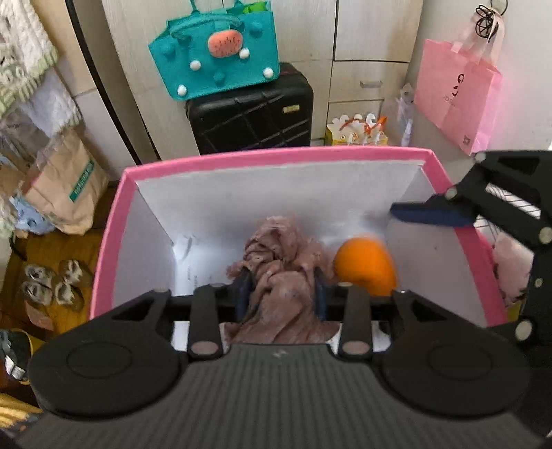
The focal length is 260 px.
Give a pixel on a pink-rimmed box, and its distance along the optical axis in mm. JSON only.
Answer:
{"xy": [283, 157], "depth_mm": 150}

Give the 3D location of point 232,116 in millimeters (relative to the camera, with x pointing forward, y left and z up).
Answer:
(642, 122, 257)

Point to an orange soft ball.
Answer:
(365, 264)

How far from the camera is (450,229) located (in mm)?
138

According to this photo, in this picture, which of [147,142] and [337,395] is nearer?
[337,395]

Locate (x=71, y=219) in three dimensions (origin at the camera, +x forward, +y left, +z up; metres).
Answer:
(0.744, 0.785, -0.020)

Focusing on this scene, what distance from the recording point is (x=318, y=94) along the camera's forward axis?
897mm

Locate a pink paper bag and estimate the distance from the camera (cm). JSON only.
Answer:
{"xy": [459, 93], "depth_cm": 53.9}

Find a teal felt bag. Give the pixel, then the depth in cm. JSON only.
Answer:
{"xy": [214, 51], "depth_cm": 48.4}

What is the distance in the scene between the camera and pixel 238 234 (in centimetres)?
21.0

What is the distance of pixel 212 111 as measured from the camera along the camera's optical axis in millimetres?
617

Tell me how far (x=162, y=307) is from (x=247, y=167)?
0.319 feet

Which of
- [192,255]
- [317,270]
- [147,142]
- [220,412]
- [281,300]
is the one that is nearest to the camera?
[220,412]

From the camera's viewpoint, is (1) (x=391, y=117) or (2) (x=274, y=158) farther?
(1) (x=391, y=117)

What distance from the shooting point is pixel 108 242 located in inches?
4.55

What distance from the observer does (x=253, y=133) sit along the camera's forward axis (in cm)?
70.3

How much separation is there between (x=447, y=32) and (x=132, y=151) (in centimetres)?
109.2

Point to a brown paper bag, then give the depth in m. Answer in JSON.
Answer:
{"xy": [65, 186], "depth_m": 0.694}

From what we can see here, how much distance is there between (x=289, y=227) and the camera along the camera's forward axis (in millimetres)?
147

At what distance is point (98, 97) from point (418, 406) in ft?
3.75

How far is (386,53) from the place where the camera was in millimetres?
769

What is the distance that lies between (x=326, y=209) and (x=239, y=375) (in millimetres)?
155

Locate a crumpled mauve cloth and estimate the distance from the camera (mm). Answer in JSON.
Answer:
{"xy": [279, 272], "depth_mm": 128}
